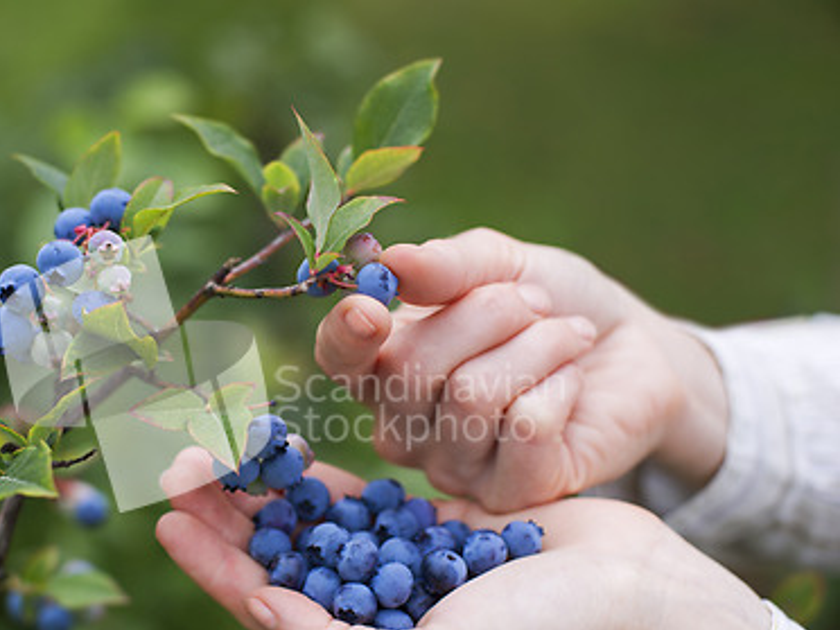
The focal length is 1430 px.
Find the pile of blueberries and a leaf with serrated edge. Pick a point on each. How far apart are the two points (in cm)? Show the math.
Pile of blueberries: at (360, 538), depth ≈ 43.3 cm
Leaf with serrated edge: at (226, 147), depth ≈ 43.7 cm
Offset in the image plane ≈ 12.6 cm
Depth offset = 43.7 − 43.3 = 0.4 cm
Total distance = √(offset in the image plane² + depth offset²) = √(12.6² + 0.4²) = 12.6 cm
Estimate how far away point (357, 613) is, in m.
0.413
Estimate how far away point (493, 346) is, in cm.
46.2
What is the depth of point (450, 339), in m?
0.456
